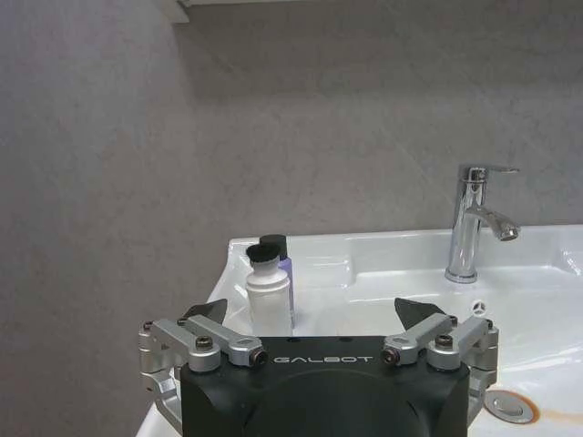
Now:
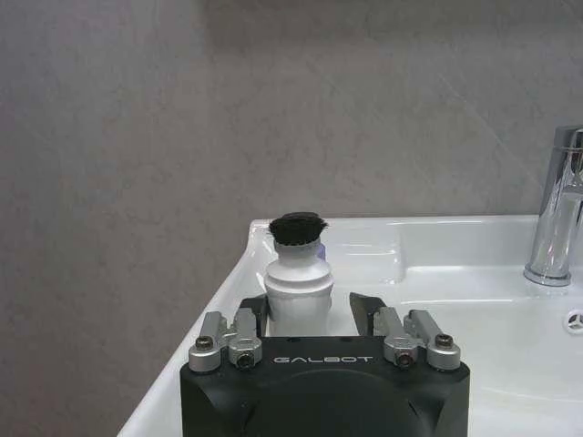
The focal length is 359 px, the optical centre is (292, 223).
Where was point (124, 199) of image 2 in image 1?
[117, 224]
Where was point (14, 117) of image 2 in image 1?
[16, 155]
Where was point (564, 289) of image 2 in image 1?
[472, 285]
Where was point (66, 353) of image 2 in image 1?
[60, 364]
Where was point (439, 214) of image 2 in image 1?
[381, 230]
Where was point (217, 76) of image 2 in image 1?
[199, 122]
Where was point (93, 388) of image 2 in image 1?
[85, 395]
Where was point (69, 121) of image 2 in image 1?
[68, 158]
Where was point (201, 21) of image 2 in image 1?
[185, 78]
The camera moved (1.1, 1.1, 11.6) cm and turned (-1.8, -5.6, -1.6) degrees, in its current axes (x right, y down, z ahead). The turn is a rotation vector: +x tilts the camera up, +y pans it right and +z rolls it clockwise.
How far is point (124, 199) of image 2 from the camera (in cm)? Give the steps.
Match in image 1: (117, 224)
Lens distortion: small
Without the rotation = (117, 224) rotated by (1.8, 5.6, 1.6) degrees = (159, 209)
Parallax in x = 159 - 124 = 35 px
Pixels from centre = 159 - 292 = -133 px
Depth = (focal length * move right - pixels from centre * move ahead) / parallax = (359 * 1.1 - (-133) * 11.6) / 35 = (394.9 - (-1542.8)) / 35 = 1937.7 / 35 = 55.4 cm
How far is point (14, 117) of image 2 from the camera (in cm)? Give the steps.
Match in image 1: (16, 155)
Lens distortion: small
Without the rotation = (16, 155) rotated by (1.8, 5.6, 1.6) degrees = (69, 141)
Parallax in x = 69 - 14 = 55 px
Pixels from centre = 69 - 292 = -223 px
Depth = (focal length * move right - pixels from centre * move ahead) / parallax = (359 * 1.1 - (-223) * 11.6) / 55 = (394.9 - (-2586.8)) / 55 = 2981.7 / 55 = 54.2 cm
